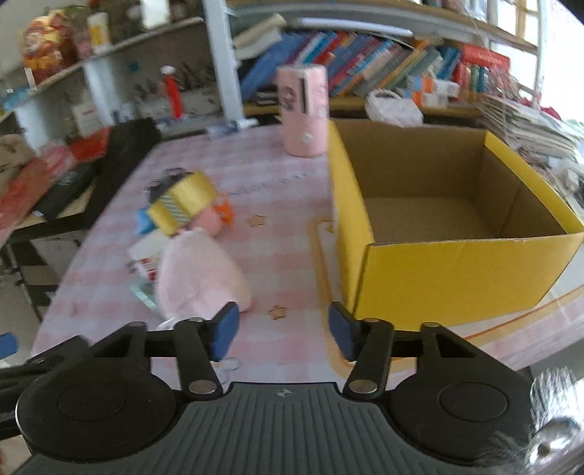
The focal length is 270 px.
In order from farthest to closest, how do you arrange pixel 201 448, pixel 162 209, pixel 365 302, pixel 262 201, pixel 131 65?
pixel 131 65
pixel 262 201
pixel 162 209
pixel 365 302
pixel 201 448

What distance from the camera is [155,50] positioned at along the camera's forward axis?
68.3 cm

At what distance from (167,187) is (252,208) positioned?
0.404 ft

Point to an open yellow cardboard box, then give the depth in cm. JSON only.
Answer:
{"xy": [456, 270], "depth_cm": 16.0}

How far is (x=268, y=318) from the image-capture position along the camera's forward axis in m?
0.252

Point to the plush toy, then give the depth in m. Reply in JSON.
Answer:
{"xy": [199, 272], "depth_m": 0.209}

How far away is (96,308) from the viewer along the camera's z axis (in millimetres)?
272

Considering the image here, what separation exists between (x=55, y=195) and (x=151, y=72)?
1.905 feet

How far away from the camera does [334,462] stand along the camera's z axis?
35mm

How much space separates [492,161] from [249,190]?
36.7 centimetres

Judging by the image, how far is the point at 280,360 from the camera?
0.723 ft

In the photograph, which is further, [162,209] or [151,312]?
[162,209]

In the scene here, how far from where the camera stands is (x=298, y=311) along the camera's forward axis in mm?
255

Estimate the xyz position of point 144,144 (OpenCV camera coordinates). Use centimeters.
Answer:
(-33.7, -24.1, 57.9)

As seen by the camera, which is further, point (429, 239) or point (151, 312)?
point (429, 239)

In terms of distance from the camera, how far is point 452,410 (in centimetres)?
4.2

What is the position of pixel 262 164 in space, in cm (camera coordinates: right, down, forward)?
(-3.3, -13.7, 47.0)

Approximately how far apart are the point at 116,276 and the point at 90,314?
6.3 centimetres

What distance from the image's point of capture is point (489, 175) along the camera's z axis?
296 mm
